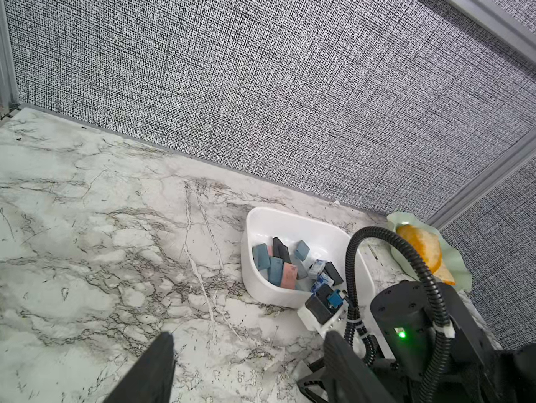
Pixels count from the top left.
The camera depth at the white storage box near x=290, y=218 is 50 centimetres.
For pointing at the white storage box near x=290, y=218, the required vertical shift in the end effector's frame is down.
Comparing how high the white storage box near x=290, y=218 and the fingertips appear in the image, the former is higher.
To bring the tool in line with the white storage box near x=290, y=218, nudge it right.
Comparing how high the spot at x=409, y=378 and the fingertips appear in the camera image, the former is lower.
